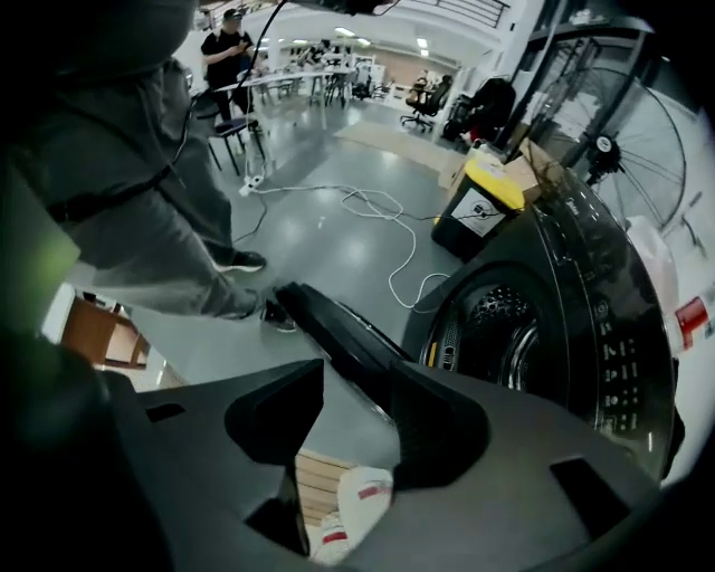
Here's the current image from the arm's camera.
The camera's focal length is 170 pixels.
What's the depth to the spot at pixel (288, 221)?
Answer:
104.7 cm
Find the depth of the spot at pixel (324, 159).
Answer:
142.0 cm
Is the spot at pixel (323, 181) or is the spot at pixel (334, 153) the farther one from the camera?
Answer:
The spot at pixel (334, 153)
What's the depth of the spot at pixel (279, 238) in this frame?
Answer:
98.8 cm
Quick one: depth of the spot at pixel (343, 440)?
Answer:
63.5 cm
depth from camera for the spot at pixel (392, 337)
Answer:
82.7 cm
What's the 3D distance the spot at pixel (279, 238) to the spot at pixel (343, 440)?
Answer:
117.1 cm
